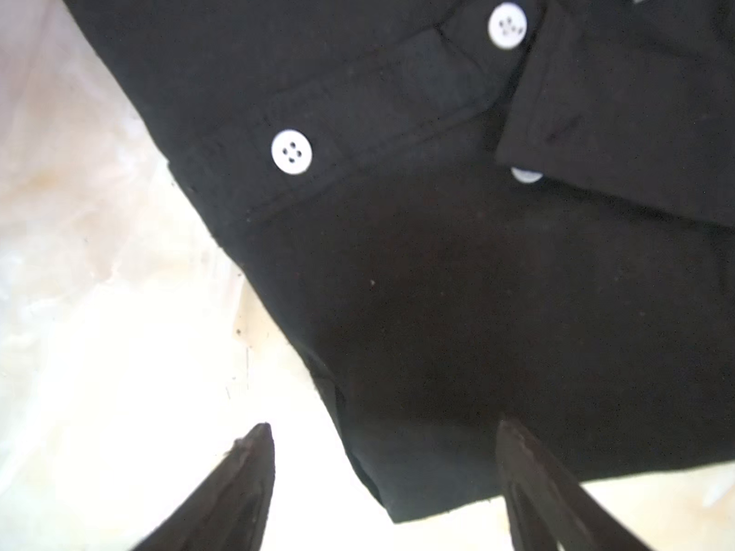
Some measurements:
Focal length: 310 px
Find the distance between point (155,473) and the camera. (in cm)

roughly 14.4 centimetres

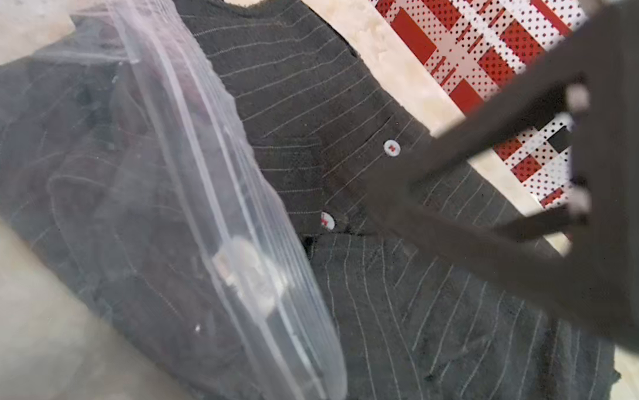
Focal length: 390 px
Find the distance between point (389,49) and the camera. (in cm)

roughly 38.1 centimetres

